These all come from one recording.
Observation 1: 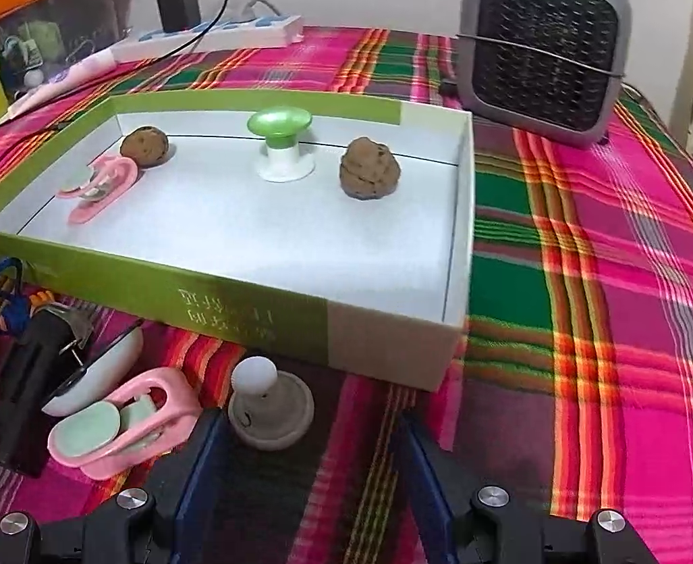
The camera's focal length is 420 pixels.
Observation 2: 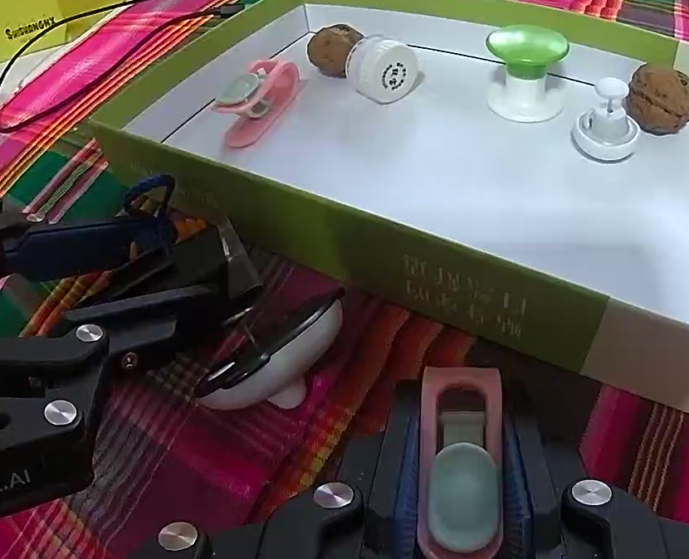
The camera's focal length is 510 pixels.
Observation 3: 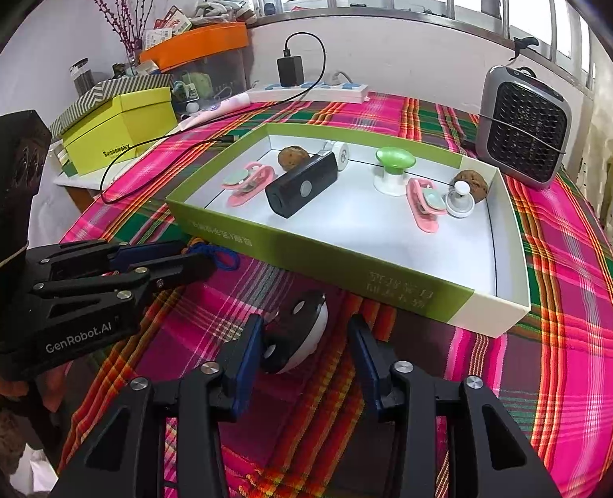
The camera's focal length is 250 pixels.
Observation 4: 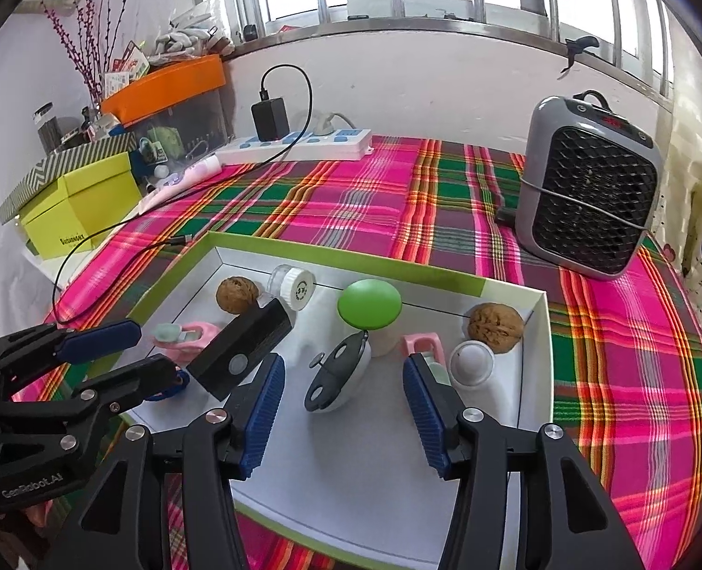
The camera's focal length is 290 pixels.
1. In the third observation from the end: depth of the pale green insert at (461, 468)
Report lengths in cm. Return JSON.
{"answer_cm": 9.8}
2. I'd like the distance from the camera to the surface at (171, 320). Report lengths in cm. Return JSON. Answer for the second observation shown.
{"answer_cm": 13.1}
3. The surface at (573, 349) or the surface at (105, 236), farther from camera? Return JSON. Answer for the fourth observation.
{"answer": "surface at (105, 236)"}
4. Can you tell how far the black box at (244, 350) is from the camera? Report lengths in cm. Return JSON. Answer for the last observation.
{"answer_cm": 14.6}
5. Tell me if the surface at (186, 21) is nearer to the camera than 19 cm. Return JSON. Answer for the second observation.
{"answer": false}
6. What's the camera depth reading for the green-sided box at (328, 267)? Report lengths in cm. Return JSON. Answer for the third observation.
{"answer_cm": 12.7}
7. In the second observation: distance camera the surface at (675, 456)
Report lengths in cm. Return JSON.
{"answer_cm": 10.3}
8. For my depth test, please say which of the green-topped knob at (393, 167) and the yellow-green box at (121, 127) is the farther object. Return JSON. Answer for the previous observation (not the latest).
{"answer": "yellow-green box"}
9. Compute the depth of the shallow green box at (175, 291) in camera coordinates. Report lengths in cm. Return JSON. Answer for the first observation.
{"answer_cm": 12.8}
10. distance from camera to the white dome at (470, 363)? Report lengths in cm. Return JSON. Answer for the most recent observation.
{"answer_cm": 12.8}
